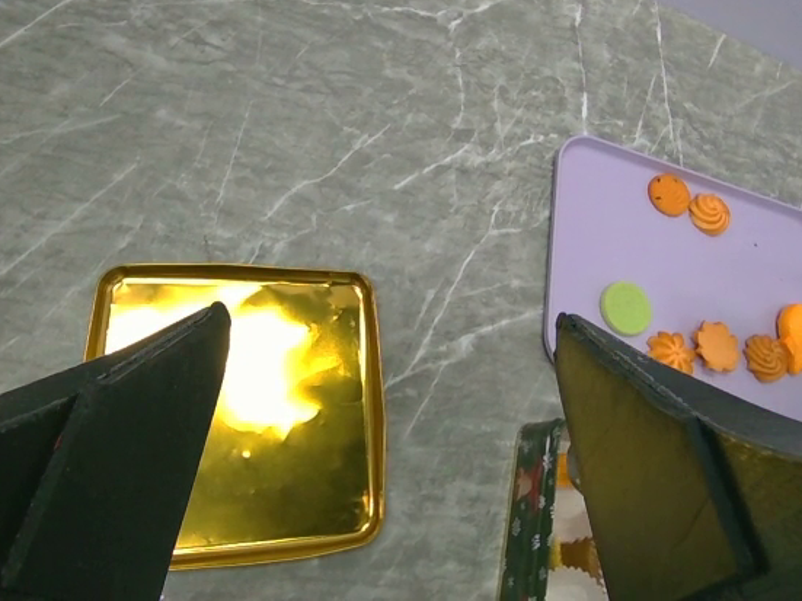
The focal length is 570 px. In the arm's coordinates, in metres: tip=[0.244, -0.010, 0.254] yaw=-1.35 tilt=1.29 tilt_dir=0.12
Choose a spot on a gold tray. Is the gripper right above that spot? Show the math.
Gold tray: at (290, 478)
Where the gripper would land: (284, 418)
Gap right in the picture: about 0.006 m
Gap up in the picture: about -0.035 m
Picture right, in the arm's axes = (cos(yaw), sin(yaw)) = (cos(-1.35), sin(-1.35)) = (0.219, -0.976)
Picture up, in the arm's axes = (-sin(yaw), cos(yaw)) = (0.976, 0.219)
Move = gap right * picture right + gap up * picture up = 0.006 * (0.219, -0.976) + (-0.035) * (0.976, 0.219) = (-0.033, -0.014) m
Target = tip + move = (0.244, -0.010) + (-0.033, -0.014) = (0.211, -0.024) m
Length of the move = sqrt((-0.033)^2 + (-0.014)^2) = 0.036 m
Lined up (within 0.02 m)? 0.036 >= 0.02, so no
